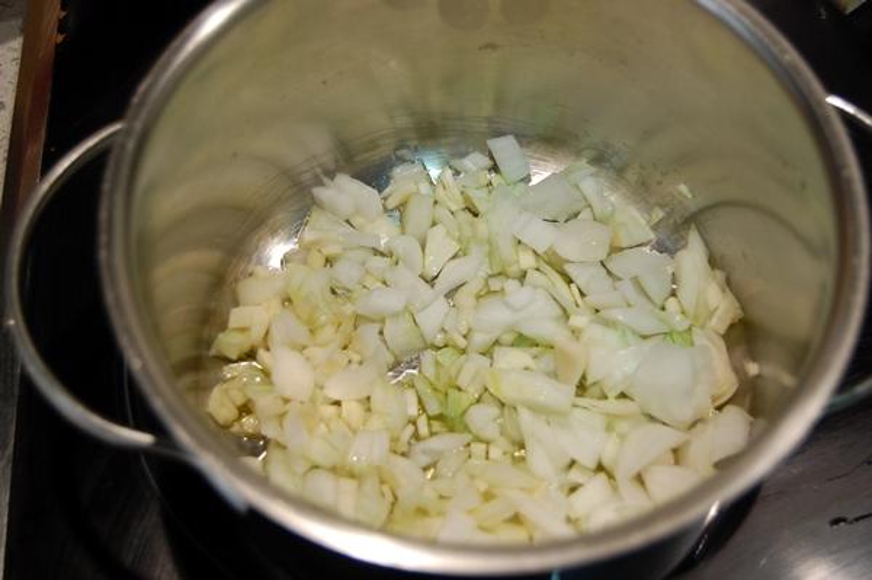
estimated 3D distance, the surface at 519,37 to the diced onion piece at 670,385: 4.6 inches
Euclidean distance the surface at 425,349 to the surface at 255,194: 2.9 inches
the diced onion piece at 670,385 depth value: 14.7 inches
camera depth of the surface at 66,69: 16.7 inches
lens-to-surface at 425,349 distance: 15.6 inches
